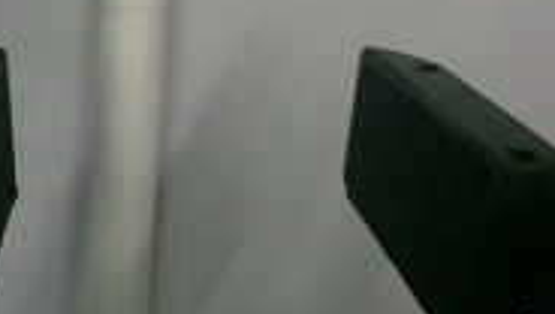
<question>How much distance separates the camera from the spot at pixel column 300, row 83?
[a] 140 mm
[b] 81 mm
[c] 244 mm
[d] 424 mm</question>
<answer>a</answer>
<question>70 mm — is the spot at pixel column 272, row 64 closer than that to the camera?
[a] No
[b] Yes</question>
<answer>a</answer>
<question>From where this photo was taken, how far away is the spot at pixel column 248, row 110?
[a] 138 mm
[b] 260 mm
[c] 39 mm
[d] 73 mm</question>
<answer>a</answer>
<question>How far does the camera sit from the spot at pixel column 342, row 7?
[a] 75 mm
[b] 143 mm</question>
<answer>b</answer>
<question>How far is the spot at pixel column 260, row 285 from where the picture was taken?
[a] 37 mm
[b] 138 mm
[c] 265 mm
[d] 72 mm</question>
<answer>b</answer>
<question>How much is the distance from the spot at pixel column 224, row 261 to the spot at pixel column 260, row 285? (Unit: mm)</question>
<answer>9 mm.</answer>
